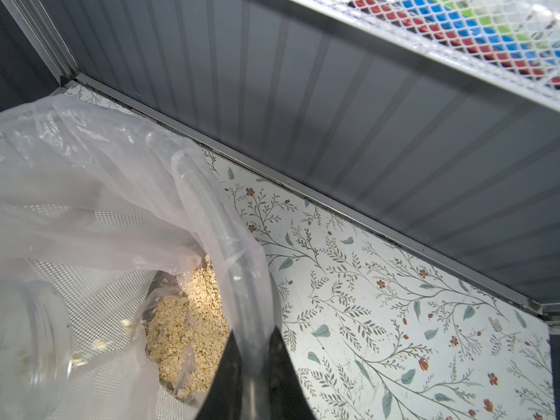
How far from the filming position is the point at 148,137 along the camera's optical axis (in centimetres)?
12.6

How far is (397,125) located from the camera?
0.34 meters

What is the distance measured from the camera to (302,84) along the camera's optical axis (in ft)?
1.14

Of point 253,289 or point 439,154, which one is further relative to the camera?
point 439,154

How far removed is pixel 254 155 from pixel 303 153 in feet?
0.40

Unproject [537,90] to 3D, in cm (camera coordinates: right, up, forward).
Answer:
(14.9, 6.5, 15.1)

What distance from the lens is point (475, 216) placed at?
1.333 feet

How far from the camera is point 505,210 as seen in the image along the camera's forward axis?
372mm

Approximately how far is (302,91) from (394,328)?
1.331 feet

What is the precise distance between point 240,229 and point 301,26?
11.59 inches

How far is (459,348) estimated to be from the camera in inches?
17.51

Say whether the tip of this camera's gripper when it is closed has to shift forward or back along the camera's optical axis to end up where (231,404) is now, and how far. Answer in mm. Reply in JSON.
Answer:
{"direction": "back", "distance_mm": 36}

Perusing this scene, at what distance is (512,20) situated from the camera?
6.28 inches

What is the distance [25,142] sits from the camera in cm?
13.1

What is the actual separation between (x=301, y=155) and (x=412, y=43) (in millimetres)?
314

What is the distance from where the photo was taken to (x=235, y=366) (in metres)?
0.07

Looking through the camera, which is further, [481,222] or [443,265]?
[443,265]

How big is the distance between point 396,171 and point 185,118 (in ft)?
1.47

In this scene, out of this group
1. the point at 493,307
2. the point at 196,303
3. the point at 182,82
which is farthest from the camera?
the point at 493,307

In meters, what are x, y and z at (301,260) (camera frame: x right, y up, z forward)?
(0.038, -0.090, 0.453)

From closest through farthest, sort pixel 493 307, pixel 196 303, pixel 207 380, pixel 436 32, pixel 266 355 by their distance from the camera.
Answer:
pixel 266 355 < pixel 436 32 < pixel 207 380 < pixel 196 303 < pixel 493 307

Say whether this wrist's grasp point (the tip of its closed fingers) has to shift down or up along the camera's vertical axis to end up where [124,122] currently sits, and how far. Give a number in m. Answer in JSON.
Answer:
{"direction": "up", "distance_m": 0.099}

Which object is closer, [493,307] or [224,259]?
[224,259]

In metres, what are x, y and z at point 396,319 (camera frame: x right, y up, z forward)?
(0.205, -0.182, 0.444)

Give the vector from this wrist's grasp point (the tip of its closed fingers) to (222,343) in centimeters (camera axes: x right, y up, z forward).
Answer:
(-7.2, -12.1, 22.2)

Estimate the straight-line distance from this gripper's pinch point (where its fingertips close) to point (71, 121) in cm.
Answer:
16.2

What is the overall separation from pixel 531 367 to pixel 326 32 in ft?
2.01
